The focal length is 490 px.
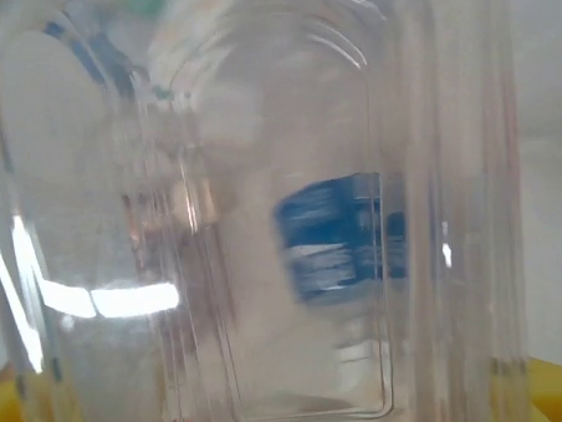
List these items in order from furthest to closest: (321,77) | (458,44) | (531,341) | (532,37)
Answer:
(321,77)
(458,44)
(532,37)
(531,341)

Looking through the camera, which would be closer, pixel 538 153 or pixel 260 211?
pixel 538 153

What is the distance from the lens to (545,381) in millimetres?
71

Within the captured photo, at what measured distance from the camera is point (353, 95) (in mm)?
276

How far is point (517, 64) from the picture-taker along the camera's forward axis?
232 mm

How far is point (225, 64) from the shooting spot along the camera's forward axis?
0.302 metres

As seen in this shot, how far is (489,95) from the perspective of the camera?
0.243 m

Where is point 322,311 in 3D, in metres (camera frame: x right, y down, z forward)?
(0.022, 0.053, 0.263)

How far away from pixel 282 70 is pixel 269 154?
5.2cm

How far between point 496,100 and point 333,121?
0.289ft

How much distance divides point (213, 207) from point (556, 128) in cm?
19.4

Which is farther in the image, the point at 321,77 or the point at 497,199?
the point at 321,77

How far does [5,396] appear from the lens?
72 mm

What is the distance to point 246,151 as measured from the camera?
0.985 ft

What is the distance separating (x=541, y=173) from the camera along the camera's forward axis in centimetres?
21.8

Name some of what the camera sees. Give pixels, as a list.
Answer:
- clear bottle (241, 193)

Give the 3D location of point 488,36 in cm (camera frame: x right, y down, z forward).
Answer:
(10.9, -9.1, 24.6)
